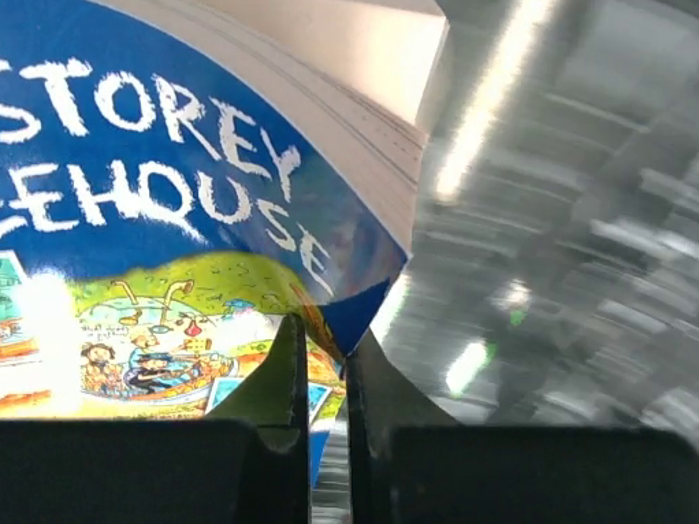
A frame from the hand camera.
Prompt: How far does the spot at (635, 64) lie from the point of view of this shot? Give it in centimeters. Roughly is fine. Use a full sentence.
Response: The distance from the camera to the spot at (635, 64) is 14 cm.

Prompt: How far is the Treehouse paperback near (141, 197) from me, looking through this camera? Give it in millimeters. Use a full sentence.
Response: From where the picture was taken, the Treehouse paperback near (141, 197) is about 130 mm away.

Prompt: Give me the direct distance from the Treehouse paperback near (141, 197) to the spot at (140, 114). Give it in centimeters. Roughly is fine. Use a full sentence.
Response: The distance separating the Treehouse paperback near (141, 197) and the spot at (140, 114) is roughly 2 cm.

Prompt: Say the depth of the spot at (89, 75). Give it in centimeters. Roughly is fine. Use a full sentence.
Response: Along the camera's viewing axis, the spot at (89, 75) is 11 cm out.

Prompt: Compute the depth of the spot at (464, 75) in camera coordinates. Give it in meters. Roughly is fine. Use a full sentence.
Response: The distance from the camera to the spot at (464, 75) is 0.13 m.

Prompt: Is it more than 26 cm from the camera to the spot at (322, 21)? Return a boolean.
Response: false

